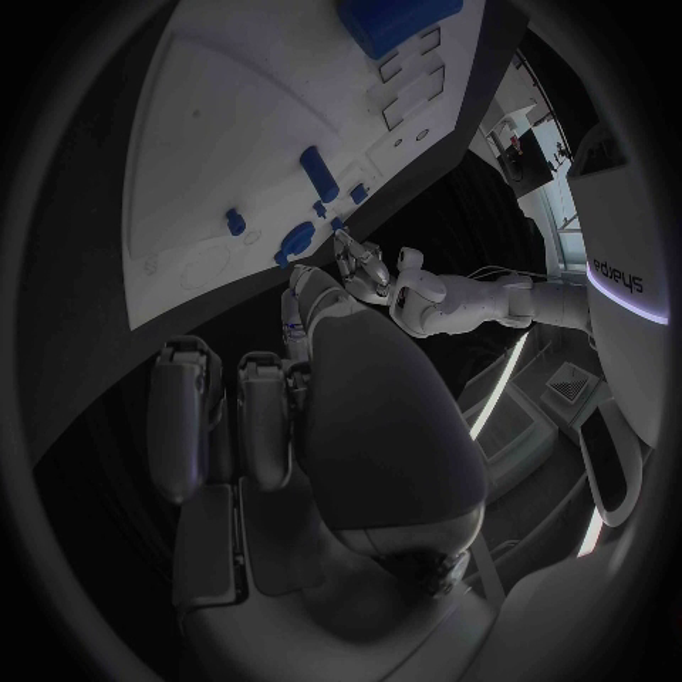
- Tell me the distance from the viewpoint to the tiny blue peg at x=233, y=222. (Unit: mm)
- about 123 millimeters
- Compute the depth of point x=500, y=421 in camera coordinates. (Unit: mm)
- about 1723 millimeters
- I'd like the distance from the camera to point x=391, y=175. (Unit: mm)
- about 298 millimeters
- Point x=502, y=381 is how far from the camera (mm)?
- about 1397 millimeters
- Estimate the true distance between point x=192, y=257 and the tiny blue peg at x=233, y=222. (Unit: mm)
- about 67 millimeters
